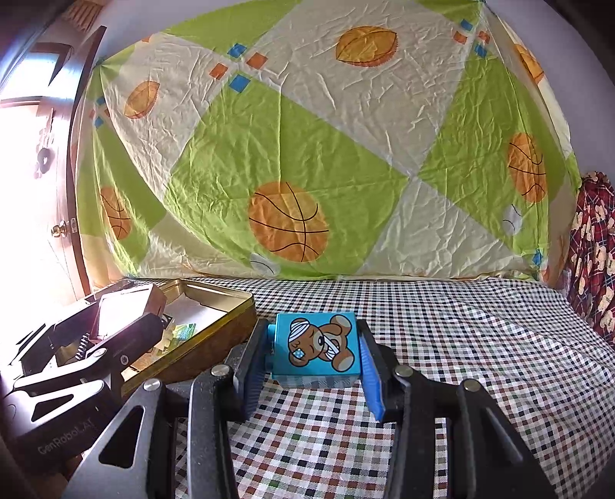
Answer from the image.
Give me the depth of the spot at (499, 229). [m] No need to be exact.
0.37 meters
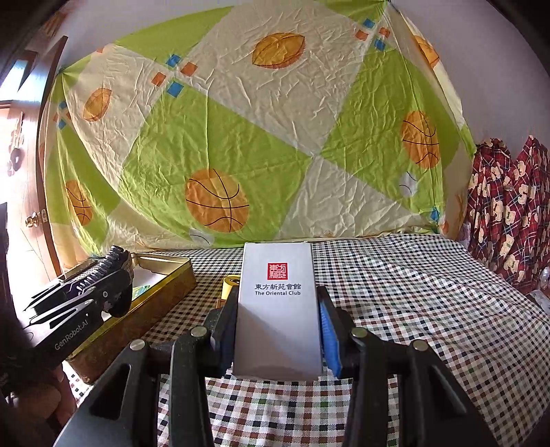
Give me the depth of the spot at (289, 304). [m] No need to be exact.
0.10 meters
